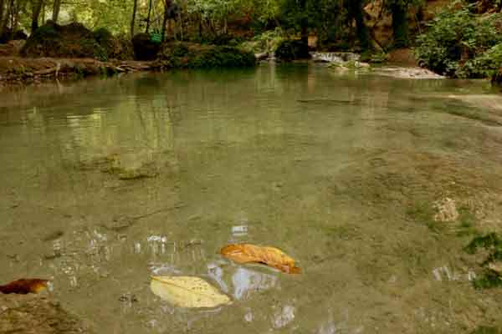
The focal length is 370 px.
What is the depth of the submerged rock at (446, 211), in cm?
147.4
